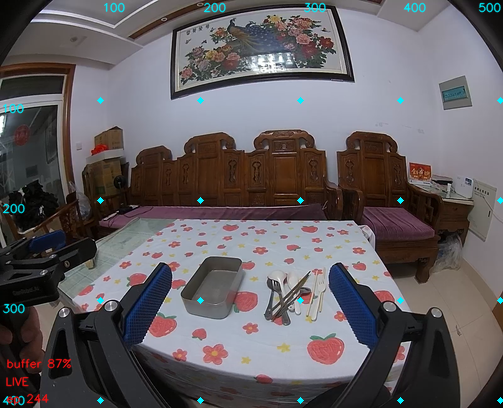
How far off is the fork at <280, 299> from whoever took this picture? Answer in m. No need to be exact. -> about 0.5 metres
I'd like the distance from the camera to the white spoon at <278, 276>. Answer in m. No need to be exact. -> about 0.5 metres
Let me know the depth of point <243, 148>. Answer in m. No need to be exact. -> about 1.7 metres
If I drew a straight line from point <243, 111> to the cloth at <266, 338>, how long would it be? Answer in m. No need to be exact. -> about 1.7 metres
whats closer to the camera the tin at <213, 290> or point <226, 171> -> the tin at <213, 290>
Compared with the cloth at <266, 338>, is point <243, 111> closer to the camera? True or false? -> false
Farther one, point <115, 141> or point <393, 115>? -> point <115, 141>
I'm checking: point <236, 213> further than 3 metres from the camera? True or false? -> false
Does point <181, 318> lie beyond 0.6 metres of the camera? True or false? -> false
